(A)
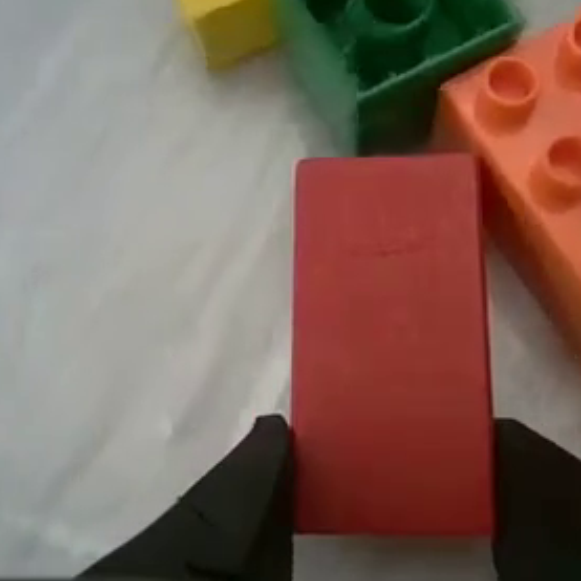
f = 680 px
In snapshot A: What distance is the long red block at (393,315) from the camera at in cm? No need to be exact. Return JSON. {"estimate_cm": 10}
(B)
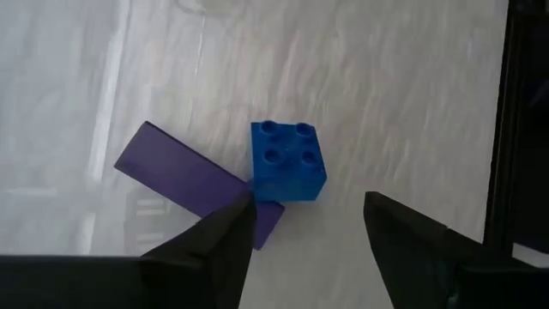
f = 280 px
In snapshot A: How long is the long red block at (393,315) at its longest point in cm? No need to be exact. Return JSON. {"estimate_cm": 6}
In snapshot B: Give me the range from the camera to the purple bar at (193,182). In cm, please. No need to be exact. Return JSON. {"estimate_cm": 13}
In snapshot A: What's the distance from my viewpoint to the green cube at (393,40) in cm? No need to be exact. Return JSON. {"estimate_cm": 11}
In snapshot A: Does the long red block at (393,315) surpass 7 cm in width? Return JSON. {"estimate": false}
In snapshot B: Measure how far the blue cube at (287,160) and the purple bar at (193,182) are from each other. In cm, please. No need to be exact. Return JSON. {"estimate_cm": 4}
